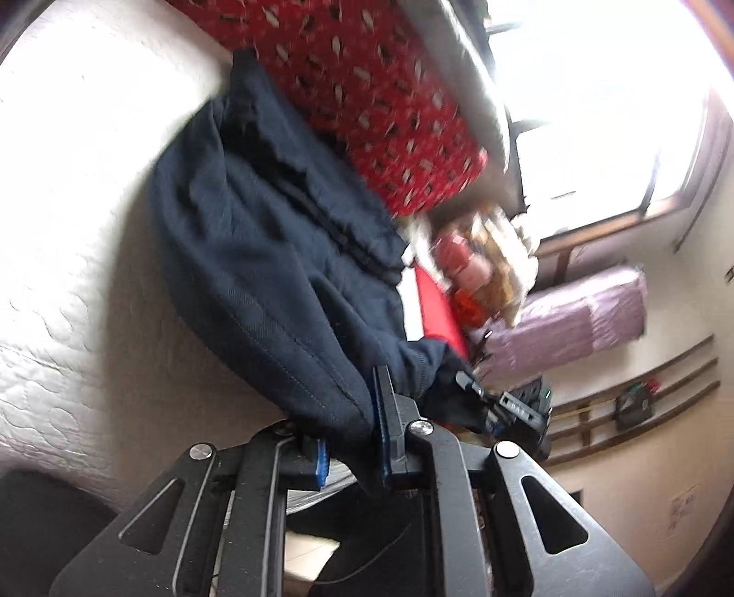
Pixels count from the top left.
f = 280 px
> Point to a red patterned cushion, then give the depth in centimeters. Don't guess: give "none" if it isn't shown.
<367, 91>, 44.4 centimetres
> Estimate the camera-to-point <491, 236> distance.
98.2 centimetres
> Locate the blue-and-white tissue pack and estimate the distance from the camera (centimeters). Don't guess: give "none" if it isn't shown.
none
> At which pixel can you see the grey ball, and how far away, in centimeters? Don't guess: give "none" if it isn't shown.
none
